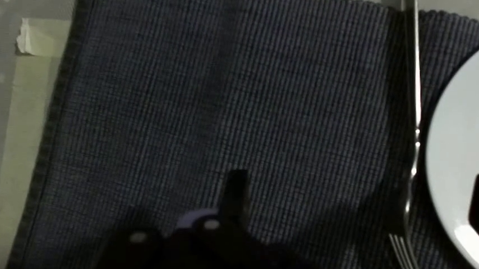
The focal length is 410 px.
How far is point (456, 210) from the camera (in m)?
0.200
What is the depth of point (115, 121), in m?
0.237
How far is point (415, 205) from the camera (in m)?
0.209
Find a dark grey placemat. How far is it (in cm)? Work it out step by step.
Location: (231, 72)
Edges: (41, 144), (392, 198)
Apparent size = √((392 - 41)² + (198 - 144)²) = 355 px
True size ≈ 20.3 cm
Distance = focal length × true size / apparent size = 410 × 20.3 / 355 = 23.4 cm
